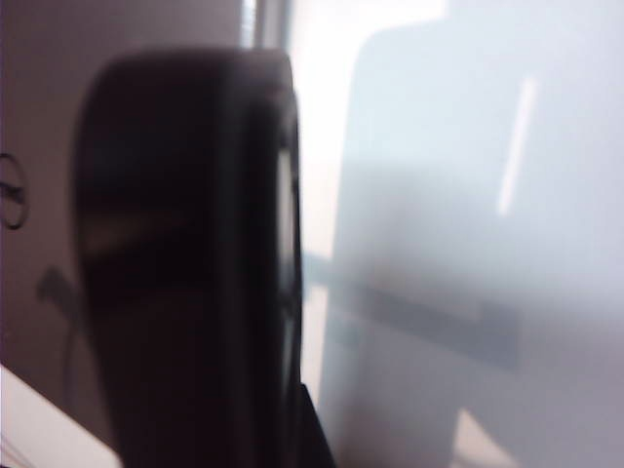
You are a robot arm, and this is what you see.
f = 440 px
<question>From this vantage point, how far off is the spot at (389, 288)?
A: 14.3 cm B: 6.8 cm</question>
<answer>A</answer>
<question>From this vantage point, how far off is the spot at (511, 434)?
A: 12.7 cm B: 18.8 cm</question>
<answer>A</answer>
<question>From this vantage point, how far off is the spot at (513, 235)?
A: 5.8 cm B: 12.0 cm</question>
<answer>B</answer>
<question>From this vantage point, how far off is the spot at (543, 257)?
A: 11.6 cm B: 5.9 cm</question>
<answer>A</answer>
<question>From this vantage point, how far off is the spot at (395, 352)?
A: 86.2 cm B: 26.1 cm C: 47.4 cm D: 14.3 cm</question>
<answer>D</answer>
